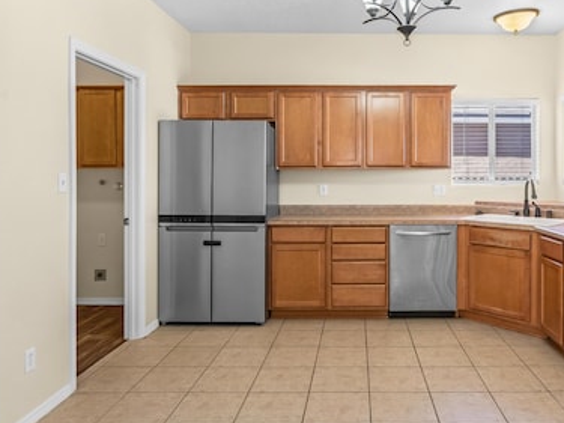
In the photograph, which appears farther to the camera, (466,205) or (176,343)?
(466,205)

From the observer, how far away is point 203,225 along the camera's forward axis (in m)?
4.29

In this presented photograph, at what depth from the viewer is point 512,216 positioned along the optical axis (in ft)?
13.9

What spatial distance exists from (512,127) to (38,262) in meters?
4.21

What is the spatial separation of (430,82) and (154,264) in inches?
122

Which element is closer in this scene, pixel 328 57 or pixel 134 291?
pixel 134 291

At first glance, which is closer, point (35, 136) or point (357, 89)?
point (35, 136)

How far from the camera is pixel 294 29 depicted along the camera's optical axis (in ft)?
15.4

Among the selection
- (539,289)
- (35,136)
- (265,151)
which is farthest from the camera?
(265,151)

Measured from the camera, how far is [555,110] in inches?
178

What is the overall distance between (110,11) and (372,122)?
229 centimetres

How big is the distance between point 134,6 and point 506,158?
3.62 meters

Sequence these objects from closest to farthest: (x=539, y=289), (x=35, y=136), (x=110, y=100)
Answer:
1. (x=35, y=136)
2. (x=539, y=289)
3. (x=110, y=100)

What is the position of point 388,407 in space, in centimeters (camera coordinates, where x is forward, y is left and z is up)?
(266, -59, -107)

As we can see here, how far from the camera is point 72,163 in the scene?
309cm

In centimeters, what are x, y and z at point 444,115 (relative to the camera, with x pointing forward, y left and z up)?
(439, -153, 91)

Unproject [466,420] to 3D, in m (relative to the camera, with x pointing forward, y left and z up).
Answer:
(2.45, -0.96, -1.08)

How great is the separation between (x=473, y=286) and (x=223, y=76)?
3152 mm

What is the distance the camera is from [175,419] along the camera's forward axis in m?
2.72

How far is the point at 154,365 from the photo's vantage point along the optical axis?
3.52m

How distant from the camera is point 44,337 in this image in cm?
289

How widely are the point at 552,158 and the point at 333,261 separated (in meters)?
2.49

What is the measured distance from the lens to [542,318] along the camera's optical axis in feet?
11.5
